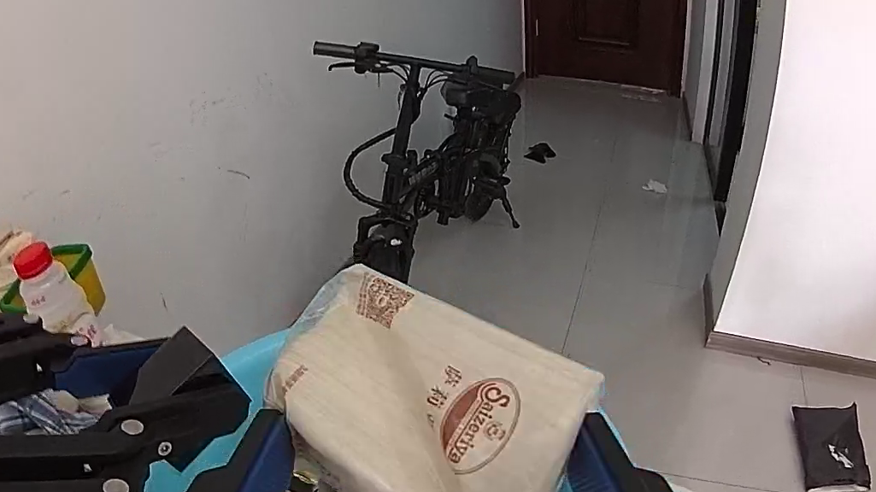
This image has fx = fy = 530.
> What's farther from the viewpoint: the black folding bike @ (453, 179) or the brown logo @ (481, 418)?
the black folding bike
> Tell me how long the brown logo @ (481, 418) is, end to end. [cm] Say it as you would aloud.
two centimetres
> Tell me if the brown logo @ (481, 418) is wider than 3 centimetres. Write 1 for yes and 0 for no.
0
